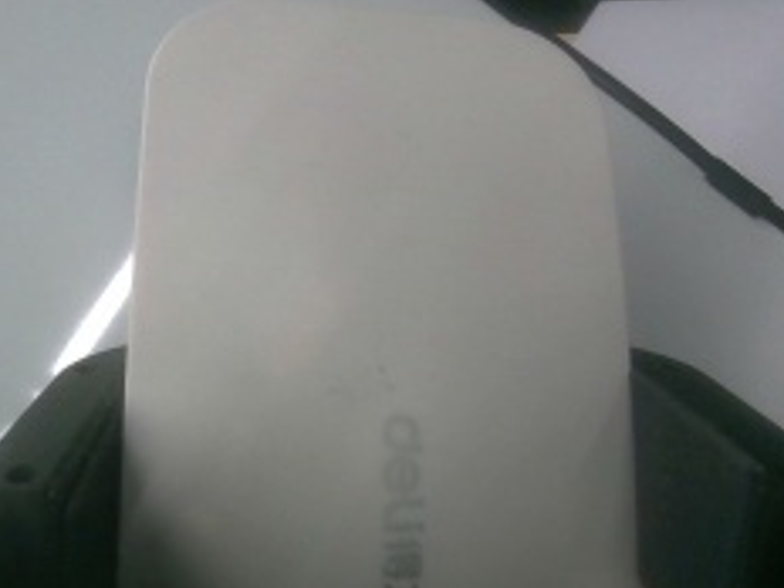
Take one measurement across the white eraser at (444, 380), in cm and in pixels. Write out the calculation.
Physical size ≈ 6.0 cm
Edges: (130, 380), (626, 380)
Apparent size = 626 − 130 = 496 px
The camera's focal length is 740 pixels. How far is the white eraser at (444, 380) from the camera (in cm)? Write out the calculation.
Depth = focal length × physical size / apparent size = 740 × 6.0 / 496 = 9.0 cm
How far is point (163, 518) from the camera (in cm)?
8.1
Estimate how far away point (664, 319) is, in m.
0.269
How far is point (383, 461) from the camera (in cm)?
8.4
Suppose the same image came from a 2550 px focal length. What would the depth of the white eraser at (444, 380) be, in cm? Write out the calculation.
Depth = focal length × physical size / apparent size = 2550 × 6.0 / 496 = 30.8 cm
